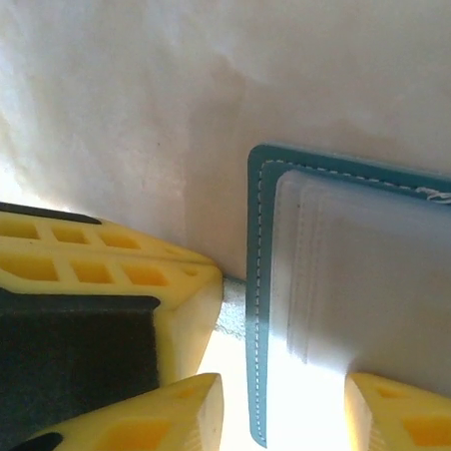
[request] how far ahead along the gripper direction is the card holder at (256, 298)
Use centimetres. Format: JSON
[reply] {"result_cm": 2.0}
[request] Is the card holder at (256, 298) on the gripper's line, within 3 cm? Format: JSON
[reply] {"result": true}
